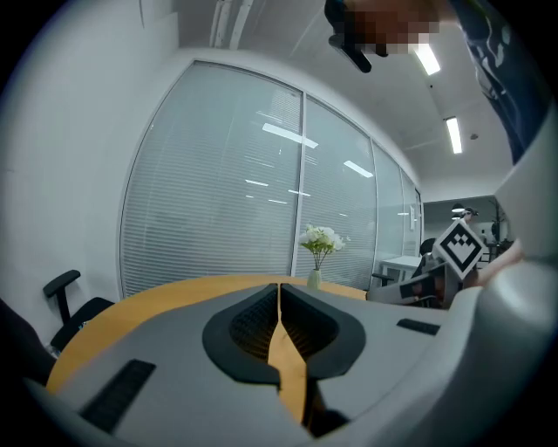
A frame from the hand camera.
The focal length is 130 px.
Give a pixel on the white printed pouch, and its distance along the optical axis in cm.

No white printed pouch visible.

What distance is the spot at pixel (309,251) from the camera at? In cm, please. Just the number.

92.6

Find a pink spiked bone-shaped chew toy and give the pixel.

Not found.

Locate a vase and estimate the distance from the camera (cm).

(315,279), 47.6 cm

